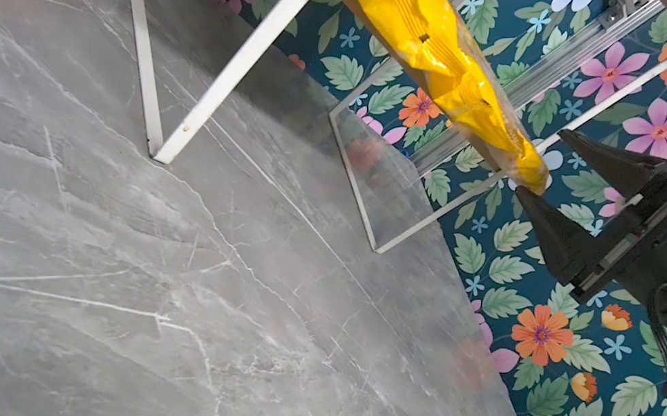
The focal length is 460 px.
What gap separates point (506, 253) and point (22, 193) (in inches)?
28.54

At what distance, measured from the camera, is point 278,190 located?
1.380 ft

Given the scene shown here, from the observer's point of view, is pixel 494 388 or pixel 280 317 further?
pixel 494 388

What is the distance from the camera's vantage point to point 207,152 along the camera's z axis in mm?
362

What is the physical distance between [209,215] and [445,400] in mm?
317

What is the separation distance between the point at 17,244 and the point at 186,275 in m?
0.092

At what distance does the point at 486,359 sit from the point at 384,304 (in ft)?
0.879

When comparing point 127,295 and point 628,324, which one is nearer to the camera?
point 127,295

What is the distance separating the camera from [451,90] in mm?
292

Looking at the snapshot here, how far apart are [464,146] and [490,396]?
455 mm

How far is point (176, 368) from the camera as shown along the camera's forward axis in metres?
0.234

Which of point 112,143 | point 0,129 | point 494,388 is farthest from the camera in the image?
point 494,388

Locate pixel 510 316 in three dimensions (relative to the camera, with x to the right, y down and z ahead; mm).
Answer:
(294, 174, 748)

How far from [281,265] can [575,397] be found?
0.545 m

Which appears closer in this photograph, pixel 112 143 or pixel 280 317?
pixel 112 143

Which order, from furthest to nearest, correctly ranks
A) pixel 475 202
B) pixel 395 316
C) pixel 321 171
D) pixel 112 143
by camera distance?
pixel 475 202
pixel 321 171
pixel 395 316
pixel 112 143

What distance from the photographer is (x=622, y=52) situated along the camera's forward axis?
2.519 ft

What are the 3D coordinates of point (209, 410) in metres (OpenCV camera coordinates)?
(-0.068, 0.104, 0.235)

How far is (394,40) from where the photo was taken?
10.27 inches

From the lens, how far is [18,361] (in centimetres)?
17.8

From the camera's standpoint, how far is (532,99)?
2.730ft

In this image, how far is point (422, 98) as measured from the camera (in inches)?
31.91

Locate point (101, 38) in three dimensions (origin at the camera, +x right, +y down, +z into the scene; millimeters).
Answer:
(-163, -109, 334)
